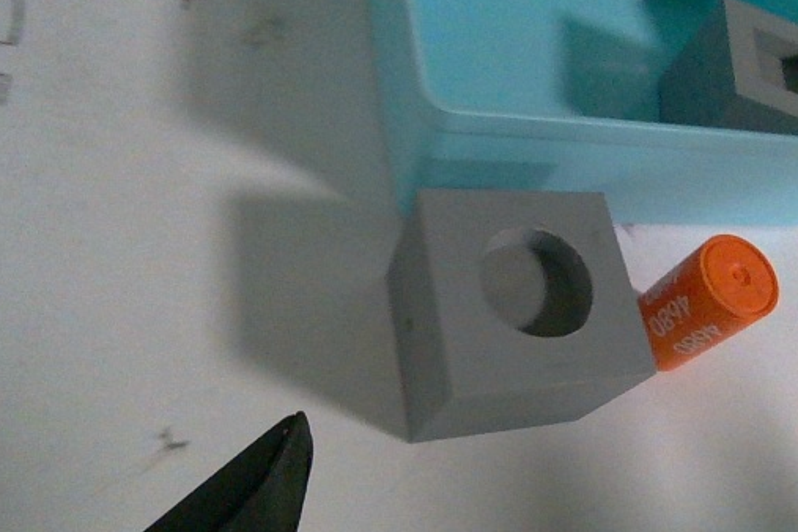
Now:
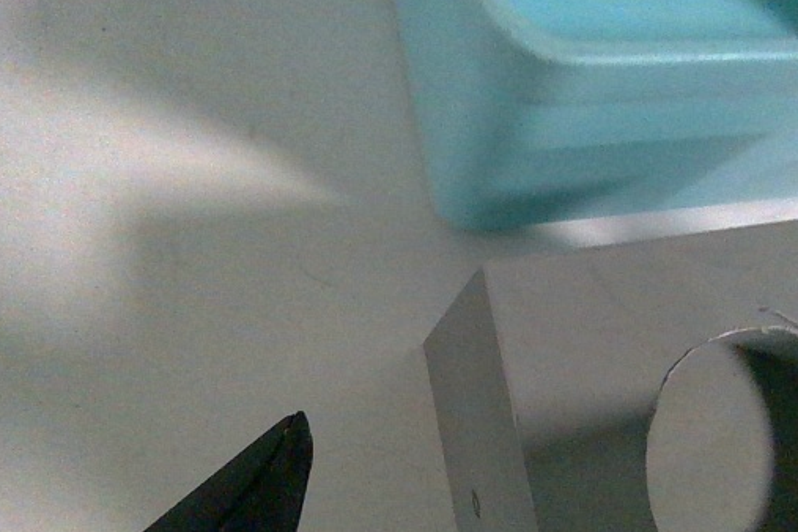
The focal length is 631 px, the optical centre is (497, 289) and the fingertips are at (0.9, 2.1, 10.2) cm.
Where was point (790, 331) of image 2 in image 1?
[548, 231]
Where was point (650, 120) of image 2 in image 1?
[498, 147]
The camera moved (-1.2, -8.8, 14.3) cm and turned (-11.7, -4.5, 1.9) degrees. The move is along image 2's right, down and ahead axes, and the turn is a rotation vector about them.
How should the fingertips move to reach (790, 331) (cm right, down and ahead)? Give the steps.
Same point in image 1: (548, 231)
Lens distortion: small
Corrected for the turn = (548, 231) rotated by (11.7, 4.5, -1.9) degrees = (597, 93)
Disparity in y = 93 - 331 = -238 px
Pixels from centre = 93 - 289 = -196 px
Depth = (focal length * move down - pixels from centre * move ahead) / disparity = (631 * (-8.8) - (-196) * 14.3) / (-238) = (-5552.8 - (-2802.8)) / (-238) = -2750 / (-238) = 11.6 cm
Right of the camera = (x - centre x) * depth / focal length = (790 - 497) * 11.6 / 631 = 5.4 cm
Down from the camera = (y - centre y) * depth / focal length = (331 - 289) * 11.6 / 631 = 0.8 cm
From the fingertips = (right, down, depth) - fingertips = (5.4, 0.8, 11.6) - (0.9, 2.1, 10.2) = (4.5, -1.3, 1.4) cm
Is that point where the fingertips would close? no
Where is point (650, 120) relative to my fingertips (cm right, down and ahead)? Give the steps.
Same point in image 1: (498, 147)
Lens distortion: small
Corrected for the turn = (498, 147) rotated by (11.7, 4.5, -1.9) degrees = (542, 1)
Disparity in y = 1 - 120 = -119 px
Pixels from centre = 1 - 289 = -288 px
Depth = (focal length * move down - pixels from centre * move ahead) / disparity = (631 * (-8.8) - (-288) * 14.3) / (-119) = (-5552.8 - (-4118.4)) / (-119) = -1434.4 / (-119) = 12.1 cm
Right of the camera = (x - centre x) * depth / focal length = (650 - 497) * 12.1 / 631 = 2.9 cm
Down from the camera = (y - centre y) * depth / focal length = (120 - 289) * 12.1 / 631 = -3.2 cm
From the fingertips = (right, down, depth) - fingertips = (2.9, -3.2, 12.1) - (0.9, 2.1, 10.2) = (2.0, -5.3, 1.9) cm
Is that point where the fingertips would close? no
